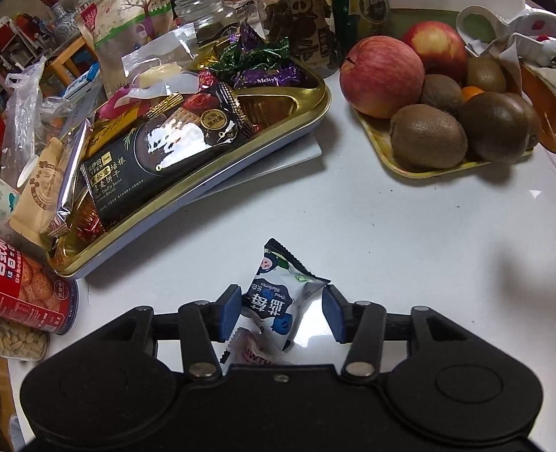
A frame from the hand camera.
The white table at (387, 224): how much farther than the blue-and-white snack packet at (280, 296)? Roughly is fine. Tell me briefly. 0.04 m.
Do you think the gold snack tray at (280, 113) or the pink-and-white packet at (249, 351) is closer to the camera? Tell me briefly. The pink-and-white packet, I think.
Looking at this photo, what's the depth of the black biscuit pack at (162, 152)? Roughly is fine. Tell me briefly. Roughly 0.17 m.
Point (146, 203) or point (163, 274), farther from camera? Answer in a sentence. Point (163, 274) is farther.
